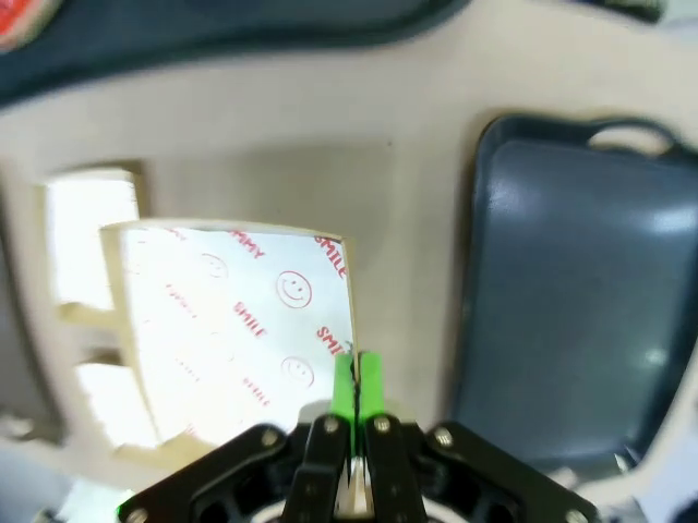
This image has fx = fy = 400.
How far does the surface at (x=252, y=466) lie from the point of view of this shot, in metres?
approx. 0.087 metres
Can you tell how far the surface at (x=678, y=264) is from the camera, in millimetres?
approx. 296 millimetres
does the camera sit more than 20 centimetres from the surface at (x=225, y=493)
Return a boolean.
false
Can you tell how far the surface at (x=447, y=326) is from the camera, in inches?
approx. 13.2 inches
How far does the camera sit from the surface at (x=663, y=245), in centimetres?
approx. 29.1 centimetres
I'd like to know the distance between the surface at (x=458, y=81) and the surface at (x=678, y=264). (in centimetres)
approx. 28.3 centimetres
